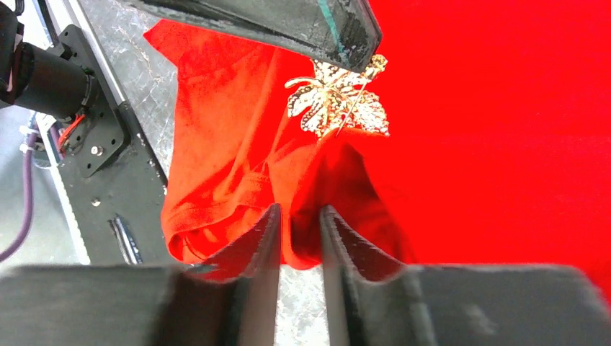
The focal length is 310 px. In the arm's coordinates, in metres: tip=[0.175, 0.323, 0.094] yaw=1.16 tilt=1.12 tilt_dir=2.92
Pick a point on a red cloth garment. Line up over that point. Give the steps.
Red cloth garment: at (480, 189)
Where the gripper would land: (300, 209)
Offset right in the image ≈ 0.083 m
Offset up in the image ≈ 0.011 m
Image right, in the arm's axes = (cos(yaw), sin(yaw)) = (cos(1.16), sin(1.16)) = (0.399, 0.917)
Image up, in the arm's axes = (-sin(yaw), cos(yaw)) = (-0.917, 0.399)
Move = offset right · image right + offset up · image up = 0.083 · (0.399, 0.917) + 0.011 · (-0.917, 0.399) = (0.023, 0.081) m
Goal = tip + move = (0.175, 0.323) + (0.023, 0.081) = (0.198, 0.404) m
Distance to move = √(0.023² + 0.081²) = 0.084 m
Lined up before the move (within 0.02 m)? 0.084 ≥ 0.02, so no
